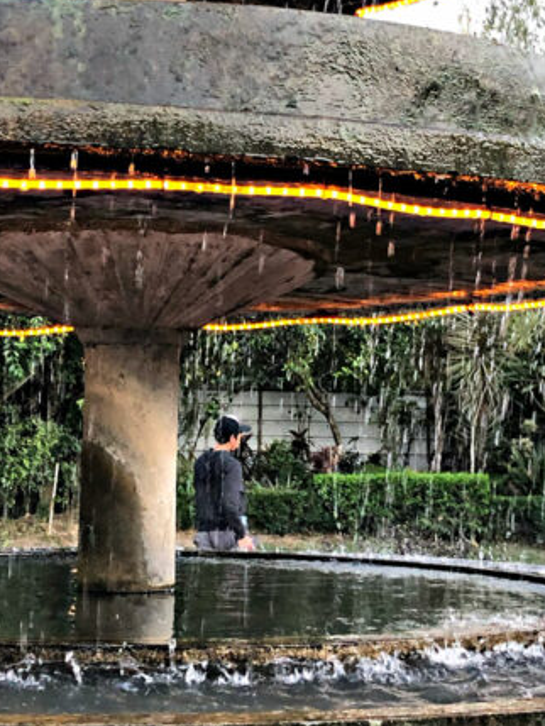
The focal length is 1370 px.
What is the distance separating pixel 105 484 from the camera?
7.26 metres

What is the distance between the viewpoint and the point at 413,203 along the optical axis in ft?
16.7

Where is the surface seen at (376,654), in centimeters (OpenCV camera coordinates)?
(37, 103, 497)

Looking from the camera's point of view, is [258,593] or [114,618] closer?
[114,618]

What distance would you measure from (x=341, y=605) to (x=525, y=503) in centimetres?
2049

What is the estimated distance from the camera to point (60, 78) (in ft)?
14.7

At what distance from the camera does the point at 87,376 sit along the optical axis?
7.48 m

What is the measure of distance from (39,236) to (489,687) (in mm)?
3142

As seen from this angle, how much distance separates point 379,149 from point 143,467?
317 cm

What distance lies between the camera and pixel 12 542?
20.7 m

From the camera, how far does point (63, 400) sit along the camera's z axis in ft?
80.2

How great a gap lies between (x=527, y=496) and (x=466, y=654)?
2306 centimetres

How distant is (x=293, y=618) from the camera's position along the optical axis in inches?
259

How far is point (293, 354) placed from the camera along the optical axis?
2836 centimetres

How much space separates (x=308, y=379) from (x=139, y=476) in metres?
22.8

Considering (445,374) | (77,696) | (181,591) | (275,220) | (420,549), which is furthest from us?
(445,374)

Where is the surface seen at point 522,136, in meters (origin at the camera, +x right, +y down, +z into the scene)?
(0.89, -0.81, 4.85)

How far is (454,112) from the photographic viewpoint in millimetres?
4760

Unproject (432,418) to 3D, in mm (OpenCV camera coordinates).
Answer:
(3741, 1290, 32326)

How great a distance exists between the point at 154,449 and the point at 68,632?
1.58m

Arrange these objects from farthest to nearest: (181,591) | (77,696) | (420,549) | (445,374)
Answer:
(445,374), (420,549), (181,591), (77,696)

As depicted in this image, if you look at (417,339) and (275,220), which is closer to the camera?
(275,220)

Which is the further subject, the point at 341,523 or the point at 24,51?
the point at 341,523
